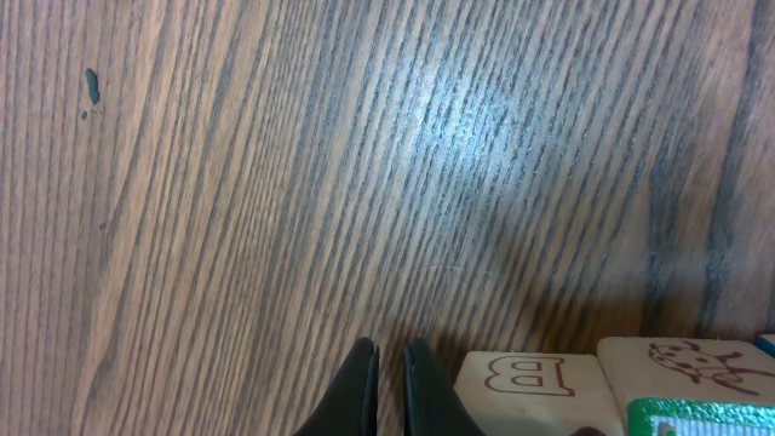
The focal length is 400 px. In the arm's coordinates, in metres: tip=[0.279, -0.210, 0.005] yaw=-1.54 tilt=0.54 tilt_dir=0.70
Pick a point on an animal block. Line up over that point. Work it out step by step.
Animal block: pixel (528, 393)
Spot straight below the gripper: (403, 339)
Error right in the image: about 0.033 m
Error up in the image: about 0.002 m
Image right, in the arm's axes = (cos(yaw), sin(yaw)) = (cos(-1.54), sin(-1.54)) = (0.031, -1.000)
Image up, in the arm's axes = (-sin(yaw), cos(yaw)) = (1.000, 0.031)
Move = error right * image right + error up * image up = 0.033 * (0.031, -1.000) + 0.002 * (1.000, 0.031) = (0.003, -0.033) m
New position = tip + move = (0.279, -0.210) + (0.003, -0.033) = (0.282, -0.243) m
Distance to move = sqrt(0.003^2 + (-0.033)^2) = 0.033 m
Lined up already (within 0.02 m)? 0.033 >= 0.02, so no
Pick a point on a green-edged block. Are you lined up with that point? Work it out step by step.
Green-edged block: pixel (660, 417)
Spot straight below the gripper: (403, 339)
Error right in the image: about 0.053 m
Error up in the image: about 0.003 m
Image right, in the arm's axes = (cos(yaw), sin(yaw)) = (cos(-1.54), sin(-1.54)) = (0.031, -1.000)
Image up, in the arm's axes = (-sin(yaw), cos(yaw)) = (1.000, 0.031)
Move = error right * image right + error up * image up = 0.053 * (0.031, -1.000) + 0.003 * (1.000, 0.031) = (0.005, -0.053) m
New position = tip + move = (0.279, -0.210) + (0.005, -0.053) = (0.284, -0.263) m
Distance to move = sqrt(0.005^2 + (-0.053)^2) = 0.053 m
Lined up (within 0.02 m)? 0.053 >= 0.02, so no
